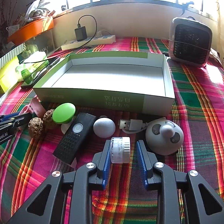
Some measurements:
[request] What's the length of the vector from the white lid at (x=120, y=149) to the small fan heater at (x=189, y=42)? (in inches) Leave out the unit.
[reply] 11.3
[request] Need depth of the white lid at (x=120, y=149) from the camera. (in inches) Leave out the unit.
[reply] 3.9
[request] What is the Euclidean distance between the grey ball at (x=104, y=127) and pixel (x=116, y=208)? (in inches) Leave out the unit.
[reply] 3.5
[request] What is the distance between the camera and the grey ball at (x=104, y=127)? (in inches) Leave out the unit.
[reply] 4.9
